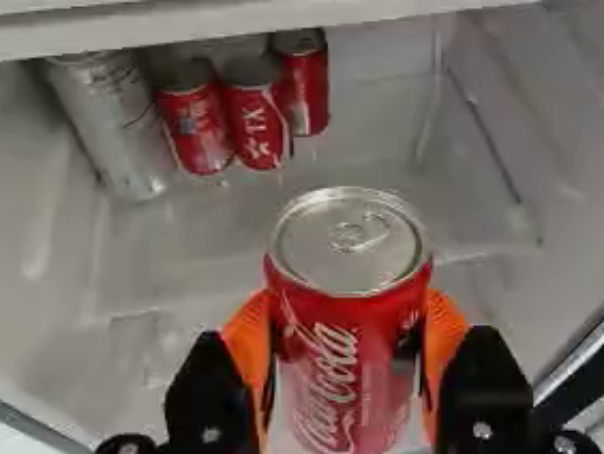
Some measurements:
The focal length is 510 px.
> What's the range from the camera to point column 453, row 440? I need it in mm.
123
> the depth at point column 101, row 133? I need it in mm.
422
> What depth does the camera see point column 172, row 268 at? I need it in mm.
535
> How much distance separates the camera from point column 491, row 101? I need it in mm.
495
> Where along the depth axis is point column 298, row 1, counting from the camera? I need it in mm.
241
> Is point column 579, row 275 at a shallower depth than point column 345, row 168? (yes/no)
yes
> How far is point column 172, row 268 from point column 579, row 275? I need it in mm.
382
